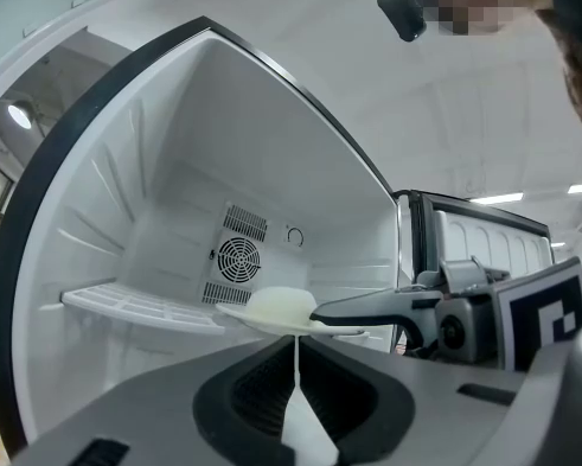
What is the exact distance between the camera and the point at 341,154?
0.23 meters

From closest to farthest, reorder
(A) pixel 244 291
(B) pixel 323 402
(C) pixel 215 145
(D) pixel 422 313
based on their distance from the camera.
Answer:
(B) pixel 323 402
(D) pixel 422 313
(C) pixel 215 145
(A) pixel 244 291

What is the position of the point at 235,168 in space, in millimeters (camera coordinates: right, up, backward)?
(-91, 106, -282)

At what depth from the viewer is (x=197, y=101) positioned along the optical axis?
169 millimetres

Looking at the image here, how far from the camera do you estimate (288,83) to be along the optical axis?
163 mm

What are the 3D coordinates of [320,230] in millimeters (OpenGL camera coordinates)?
(71, 6, -423)

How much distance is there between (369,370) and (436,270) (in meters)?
0.26

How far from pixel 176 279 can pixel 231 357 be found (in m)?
0.22

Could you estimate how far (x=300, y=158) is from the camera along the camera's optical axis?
9.73 inches

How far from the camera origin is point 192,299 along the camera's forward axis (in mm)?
247

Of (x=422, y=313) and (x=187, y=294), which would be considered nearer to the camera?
(x=422, y=313)

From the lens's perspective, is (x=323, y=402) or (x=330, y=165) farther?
(x=330, y=165)

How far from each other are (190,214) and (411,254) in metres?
0.38

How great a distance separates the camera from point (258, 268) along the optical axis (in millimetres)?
333

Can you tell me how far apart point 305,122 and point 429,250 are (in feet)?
0.85

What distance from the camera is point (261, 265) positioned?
1.114ft

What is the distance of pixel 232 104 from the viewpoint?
0.587ft

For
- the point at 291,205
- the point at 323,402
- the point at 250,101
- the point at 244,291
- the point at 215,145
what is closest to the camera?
the point at 323,402

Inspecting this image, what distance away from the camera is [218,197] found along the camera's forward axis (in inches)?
12.16

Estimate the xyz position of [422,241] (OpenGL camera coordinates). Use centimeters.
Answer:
(21.2, -1.0, -25.1)

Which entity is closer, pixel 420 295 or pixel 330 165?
pixel 420 295

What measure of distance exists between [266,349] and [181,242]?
23.9cm

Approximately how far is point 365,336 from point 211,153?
0.38 metres
